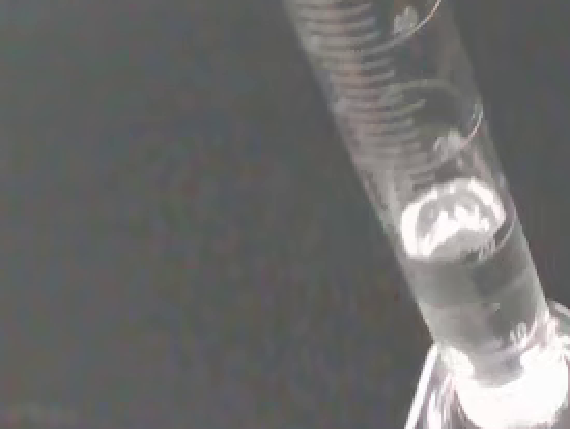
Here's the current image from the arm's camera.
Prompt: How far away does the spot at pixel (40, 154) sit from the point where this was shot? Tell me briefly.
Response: The spot at pixel (40, 154) sits about 458 mm away.

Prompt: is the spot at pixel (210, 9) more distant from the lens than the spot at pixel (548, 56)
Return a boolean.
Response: true

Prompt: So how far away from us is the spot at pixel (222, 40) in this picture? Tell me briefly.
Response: 467 mm.

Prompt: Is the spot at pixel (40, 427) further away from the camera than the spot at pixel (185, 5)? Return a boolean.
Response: false

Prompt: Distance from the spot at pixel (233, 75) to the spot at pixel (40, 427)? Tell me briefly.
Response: They're about 147 mm apart.

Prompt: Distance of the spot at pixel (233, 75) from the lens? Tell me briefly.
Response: Somewhere near 450 mm.

